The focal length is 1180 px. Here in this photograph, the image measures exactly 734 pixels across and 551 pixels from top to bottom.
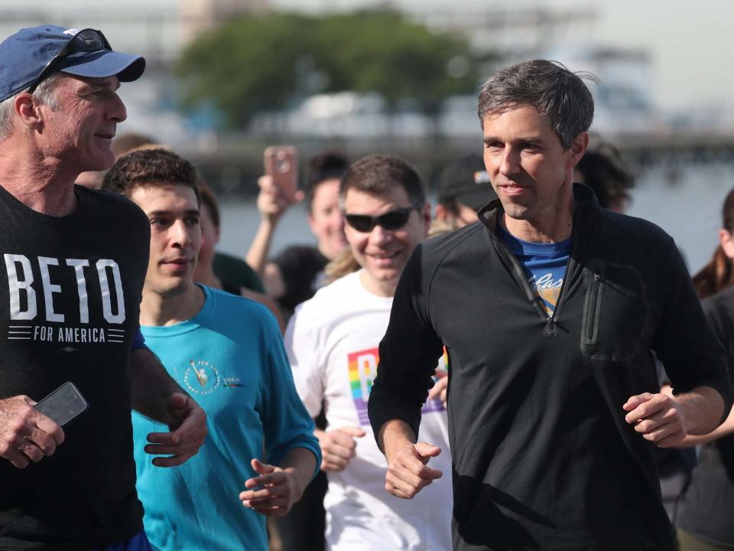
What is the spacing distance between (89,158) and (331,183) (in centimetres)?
399

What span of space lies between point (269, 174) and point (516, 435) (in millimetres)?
3746

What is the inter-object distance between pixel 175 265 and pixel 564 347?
5.01 feet

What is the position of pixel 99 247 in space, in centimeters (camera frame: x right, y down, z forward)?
(-76, -8, 333)

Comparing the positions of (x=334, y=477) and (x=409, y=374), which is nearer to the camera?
(x=409, y=374)

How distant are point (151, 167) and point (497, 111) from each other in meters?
1.48

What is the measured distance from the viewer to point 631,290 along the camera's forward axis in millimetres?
3271

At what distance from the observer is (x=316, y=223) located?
7.27m

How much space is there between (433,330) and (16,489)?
4.17ft

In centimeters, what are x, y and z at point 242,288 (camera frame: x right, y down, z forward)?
(-61, 6, 582)

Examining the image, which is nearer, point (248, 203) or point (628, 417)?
point (628, 417)

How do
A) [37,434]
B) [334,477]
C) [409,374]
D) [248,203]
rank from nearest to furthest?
[37,434]
[409,374]
[334,477]
[248,203]

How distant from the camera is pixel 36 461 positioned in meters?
2.96

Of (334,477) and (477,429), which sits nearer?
(477,429)

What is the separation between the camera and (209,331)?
4.12m

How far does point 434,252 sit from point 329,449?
141cm

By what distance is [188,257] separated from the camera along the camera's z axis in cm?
413

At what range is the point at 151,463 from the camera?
3969mm

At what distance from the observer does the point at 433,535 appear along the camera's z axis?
4.64 meters

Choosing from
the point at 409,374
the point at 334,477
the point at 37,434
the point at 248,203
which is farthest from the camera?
the point at 248,203

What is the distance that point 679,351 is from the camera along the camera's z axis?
334 cm

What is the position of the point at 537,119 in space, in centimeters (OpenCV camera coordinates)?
(47, -43, 328)

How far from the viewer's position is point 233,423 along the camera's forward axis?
4.02 metres
